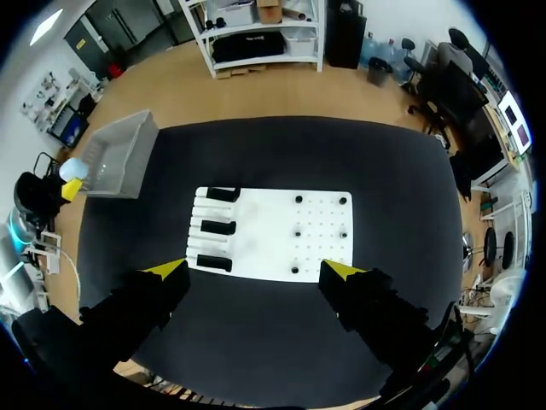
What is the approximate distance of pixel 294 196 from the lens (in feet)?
1.04

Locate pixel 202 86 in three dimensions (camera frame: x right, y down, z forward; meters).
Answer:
(-0.632, -1.209, 1.591)

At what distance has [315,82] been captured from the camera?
4.560 ft

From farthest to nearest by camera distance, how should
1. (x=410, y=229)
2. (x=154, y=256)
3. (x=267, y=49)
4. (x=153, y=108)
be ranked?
(x=153, y=108) > (x=267, y=49) > (x=154, y=256) > (x=410, y=229)

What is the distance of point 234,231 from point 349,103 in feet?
5.04

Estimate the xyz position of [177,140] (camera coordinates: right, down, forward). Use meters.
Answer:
(-0.213, -0.150, 0.409)

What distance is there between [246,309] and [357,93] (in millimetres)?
1804

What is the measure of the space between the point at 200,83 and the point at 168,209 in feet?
6.18

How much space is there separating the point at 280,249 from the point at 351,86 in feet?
5.78

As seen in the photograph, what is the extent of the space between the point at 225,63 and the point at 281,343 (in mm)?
2120

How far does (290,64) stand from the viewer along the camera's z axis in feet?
5.00

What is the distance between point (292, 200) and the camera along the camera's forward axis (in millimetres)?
316

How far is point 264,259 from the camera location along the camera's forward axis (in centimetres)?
29.1

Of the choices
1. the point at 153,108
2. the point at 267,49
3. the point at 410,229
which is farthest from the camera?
the point at 153,108

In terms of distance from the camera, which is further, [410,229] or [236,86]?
[236,86]

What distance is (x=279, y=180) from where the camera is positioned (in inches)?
13.22

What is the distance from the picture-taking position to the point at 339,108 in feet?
4.13

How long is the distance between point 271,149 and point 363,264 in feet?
0.93

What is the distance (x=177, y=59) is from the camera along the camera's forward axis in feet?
6.53

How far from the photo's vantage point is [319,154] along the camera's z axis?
342mm

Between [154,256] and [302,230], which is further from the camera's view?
[154,256]

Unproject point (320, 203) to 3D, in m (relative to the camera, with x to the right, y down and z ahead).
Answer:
(0.103, 0.008, 0.307)

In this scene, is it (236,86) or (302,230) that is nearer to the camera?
(302,230)
